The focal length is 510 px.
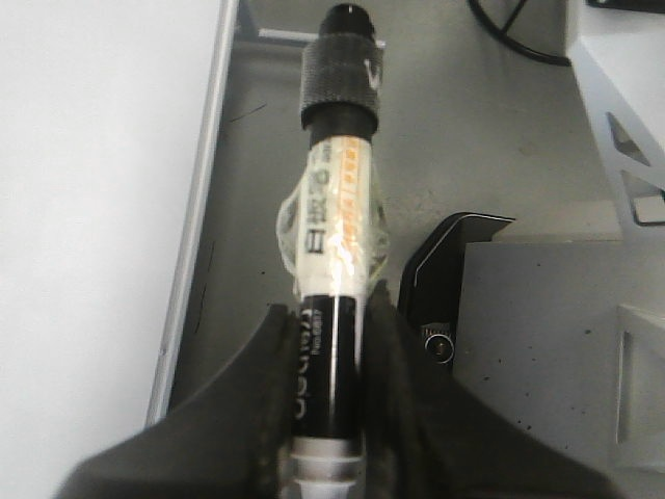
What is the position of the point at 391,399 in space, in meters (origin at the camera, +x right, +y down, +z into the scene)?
(0.010, 0.030, 0.088)

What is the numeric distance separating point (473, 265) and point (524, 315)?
18.8 cm

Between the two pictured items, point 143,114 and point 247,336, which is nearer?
point 143,114

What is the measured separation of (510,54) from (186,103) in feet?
3.192

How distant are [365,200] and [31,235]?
27.2cm

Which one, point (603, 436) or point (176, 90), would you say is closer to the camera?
point (176, 90)

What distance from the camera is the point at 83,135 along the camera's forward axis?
13.48 inches

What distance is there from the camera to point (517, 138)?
3.727 ft

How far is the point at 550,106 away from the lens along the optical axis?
1.152m

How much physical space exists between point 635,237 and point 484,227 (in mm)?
438

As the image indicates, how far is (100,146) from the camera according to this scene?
0.353m

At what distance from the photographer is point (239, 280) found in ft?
3.550

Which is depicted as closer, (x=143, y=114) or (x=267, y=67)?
(x=143, y=114)

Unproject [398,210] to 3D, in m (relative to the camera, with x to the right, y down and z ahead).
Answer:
(0.141, -0.034, 1.102)

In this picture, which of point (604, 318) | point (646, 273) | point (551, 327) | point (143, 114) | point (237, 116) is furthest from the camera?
point (237, 116)

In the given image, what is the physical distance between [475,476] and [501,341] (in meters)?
0.704

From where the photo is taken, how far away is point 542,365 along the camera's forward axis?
61.3 cm

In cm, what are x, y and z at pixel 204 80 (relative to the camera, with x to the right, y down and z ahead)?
(-10.9, -12.3, 43.2)

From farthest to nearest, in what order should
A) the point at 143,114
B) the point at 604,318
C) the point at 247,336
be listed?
the point at 247,336 > the point at 604,318 > the point at 143,114

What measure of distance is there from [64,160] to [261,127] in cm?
83.0

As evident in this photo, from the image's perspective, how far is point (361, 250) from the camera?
12.0 cm

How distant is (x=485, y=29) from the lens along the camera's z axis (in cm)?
118.9

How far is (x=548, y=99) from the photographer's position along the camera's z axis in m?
1.156
